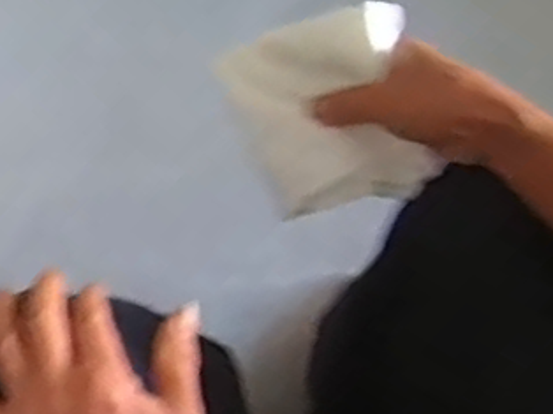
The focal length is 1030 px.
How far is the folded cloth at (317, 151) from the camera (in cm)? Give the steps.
Edge pixels: (303, 19), (353, 202)
Actual size ≈ 12.4 cm
Size in the image = sqrt((353 - 303)^2 + (202 - 19)^2) = 190 px
Depth = focal length * actual size / size in the image = 1030 * 12.4 / 190 = 67.2 cm
